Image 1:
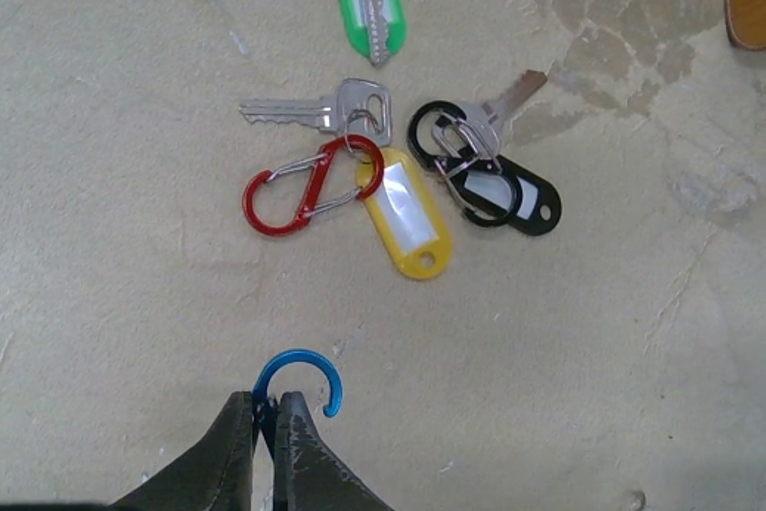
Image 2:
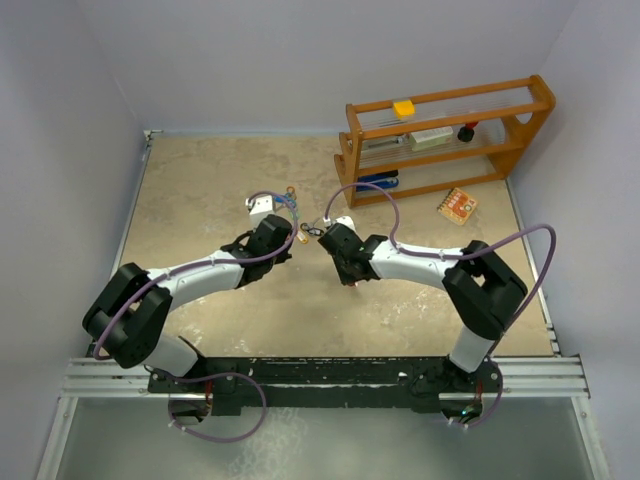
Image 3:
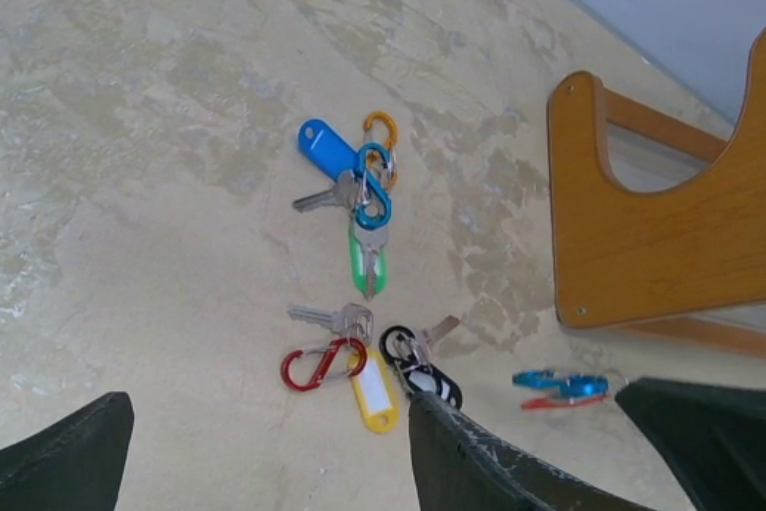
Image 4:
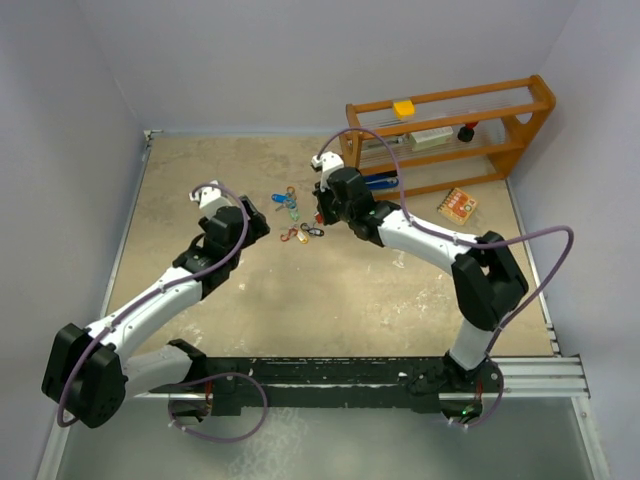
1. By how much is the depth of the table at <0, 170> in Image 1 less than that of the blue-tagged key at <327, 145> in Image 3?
15.5 cm
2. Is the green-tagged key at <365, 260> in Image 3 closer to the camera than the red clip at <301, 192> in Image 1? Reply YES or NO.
NO
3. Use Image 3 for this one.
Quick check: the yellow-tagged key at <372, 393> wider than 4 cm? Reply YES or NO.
NO
